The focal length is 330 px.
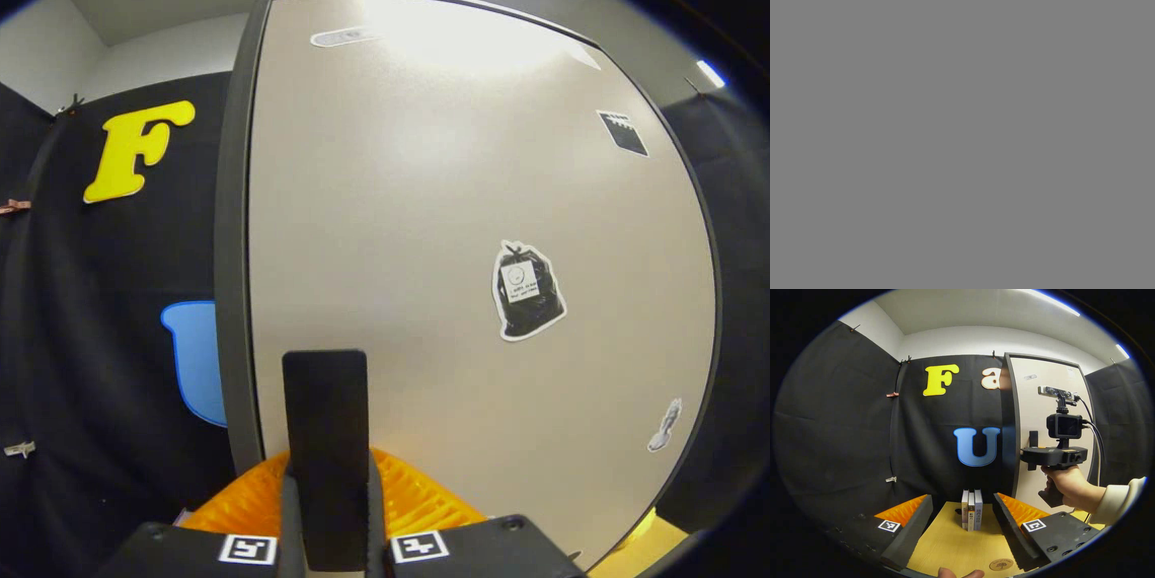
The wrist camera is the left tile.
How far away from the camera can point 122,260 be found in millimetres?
503

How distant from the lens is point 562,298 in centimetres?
15.8

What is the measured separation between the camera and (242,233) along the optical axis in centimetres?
14.6

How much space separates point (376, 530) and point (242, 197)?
0.559ft

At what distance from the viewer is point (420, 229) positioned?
154 millimetres

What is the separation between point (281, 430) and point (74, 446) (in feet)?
2.281

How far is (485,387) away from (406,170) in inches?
5.08

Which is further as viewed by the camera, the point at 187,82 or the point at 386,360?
the point at 187,82

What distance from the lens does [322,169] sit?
15.2cm

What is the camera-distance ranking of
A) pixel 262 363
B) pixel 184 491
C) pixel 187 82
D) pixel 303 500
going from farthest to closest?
pixel 187 82, pixel 184 491, pixel 262 363, pixel 303 500

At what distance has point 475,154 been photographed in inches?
6.31

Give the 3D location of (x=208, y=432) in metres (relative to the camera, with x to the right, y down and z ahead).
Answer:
(-0.366, 0.352, 0.555)

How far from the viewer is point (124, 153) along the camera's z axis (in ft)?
1.732

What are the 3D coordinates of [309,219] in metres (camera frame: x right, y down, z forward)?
(-0.036, -0.038, 0.149)

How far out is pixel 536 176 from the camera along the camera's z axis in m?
0.162

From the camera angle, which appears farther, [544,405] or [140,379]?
[140,379]

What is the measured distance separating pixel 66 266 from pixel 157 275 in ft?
0.771

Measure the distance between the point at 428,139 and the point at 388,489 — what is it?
0.614ft

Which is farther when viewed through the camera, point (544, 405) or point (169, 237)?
point (169, 237)

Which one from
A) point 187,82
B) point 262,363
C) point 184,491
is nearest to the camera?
point 262,363

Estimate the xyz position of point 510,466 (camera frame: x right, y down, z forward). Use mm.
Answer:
(78, 113, 151)

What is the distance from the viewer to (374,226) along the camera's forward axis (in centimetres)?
15.2

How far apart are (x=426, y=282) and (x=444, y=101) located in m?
0.125
